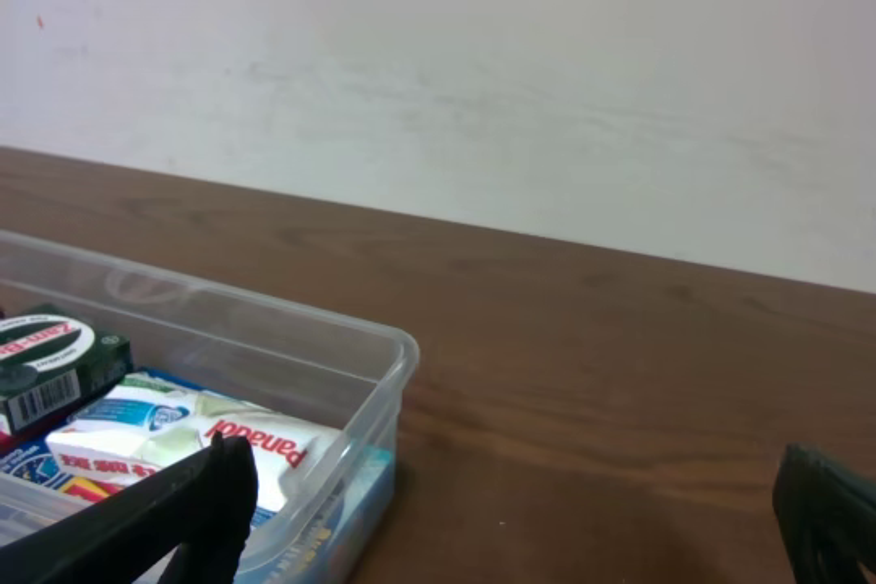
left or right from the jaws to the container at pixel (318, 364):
Left
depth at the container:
28.5 cm
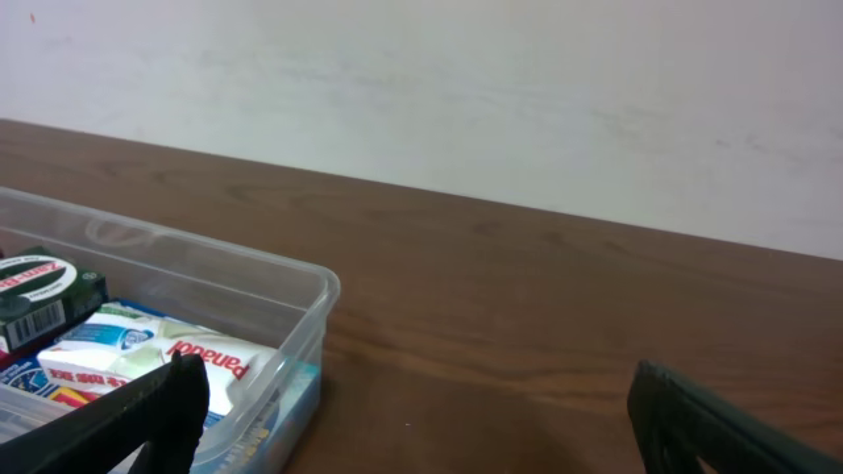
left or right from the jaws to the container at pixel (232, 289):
Left
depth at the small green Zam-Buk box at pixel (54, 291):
27.0 cm
